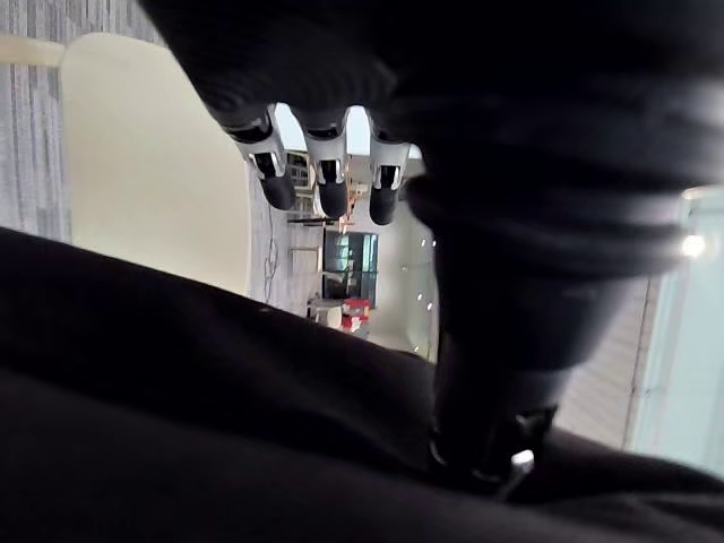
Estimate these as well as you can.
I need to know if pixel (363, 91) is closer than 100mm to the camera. Yes.
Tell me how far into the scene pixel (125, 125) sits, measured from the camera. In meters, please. Roughly 0.382m.
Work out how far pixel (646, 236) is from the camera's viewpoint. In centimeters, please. Roughly 5.7cm.
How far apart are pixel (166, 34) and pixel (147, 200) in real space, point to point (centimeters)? Roughly 41.7cm.
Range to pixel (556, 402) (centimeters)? Roughly 7.1cm.
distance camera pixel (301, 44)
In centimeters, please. Roughly 5.7cm.
